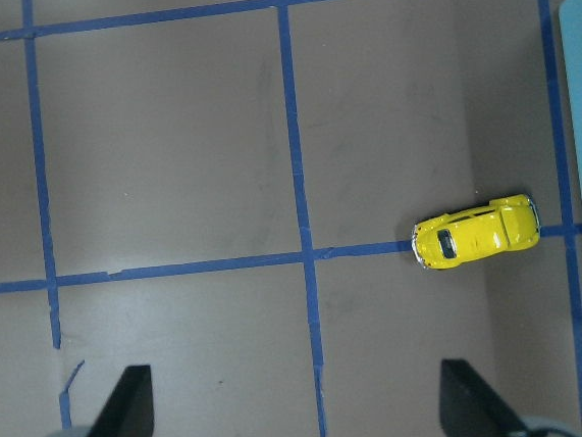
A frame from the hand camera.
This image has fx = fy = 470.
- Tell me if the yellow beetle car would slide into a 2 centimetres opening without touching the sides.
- no
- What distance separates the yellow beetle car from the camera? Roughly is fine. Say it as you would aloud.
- forty-one centimetres
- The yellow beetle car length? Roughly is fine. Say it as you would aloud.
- eleven centimetres
